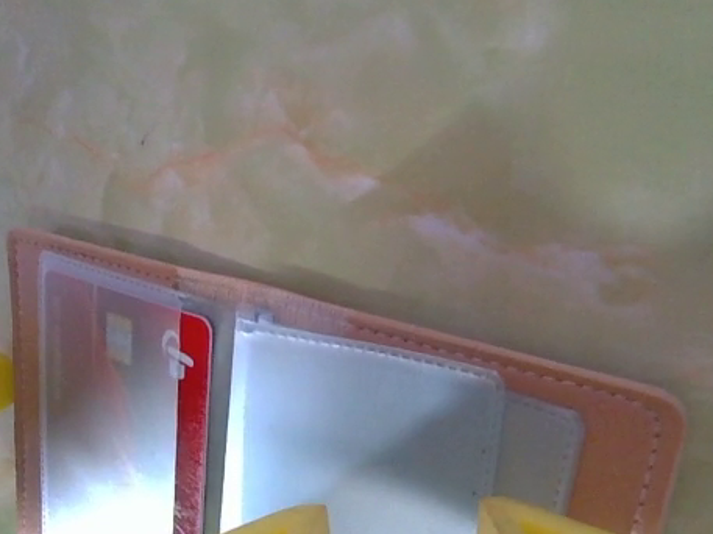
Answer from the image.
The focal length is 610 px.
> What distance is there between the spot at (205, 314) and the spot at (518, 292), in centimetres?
6
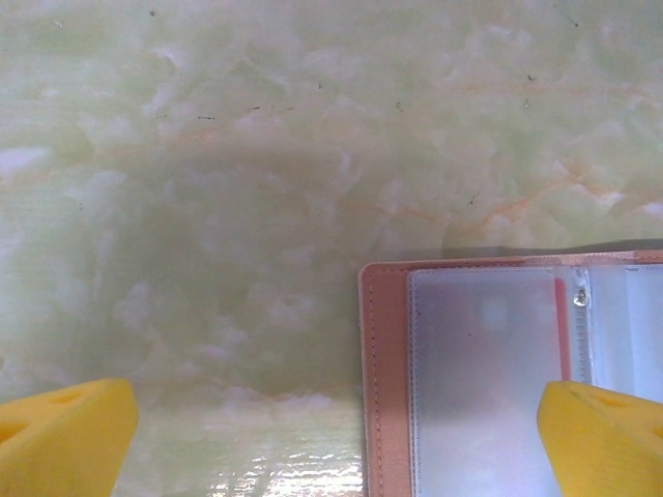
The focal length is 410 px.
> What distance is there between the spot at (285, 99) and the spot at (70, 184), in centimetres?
8
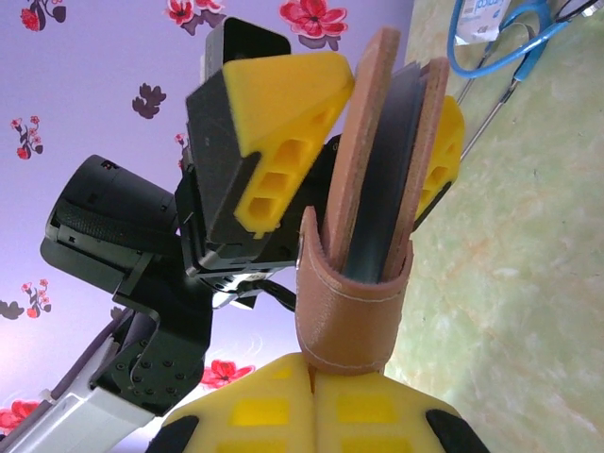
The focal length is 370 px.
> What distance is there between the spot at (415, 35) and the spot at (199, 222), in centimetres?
54
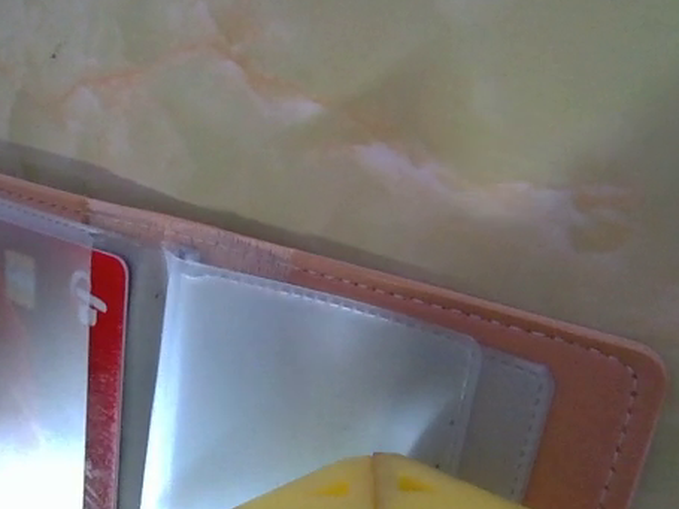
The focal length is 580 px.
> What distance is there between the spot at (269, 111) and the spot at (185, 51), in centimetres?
2
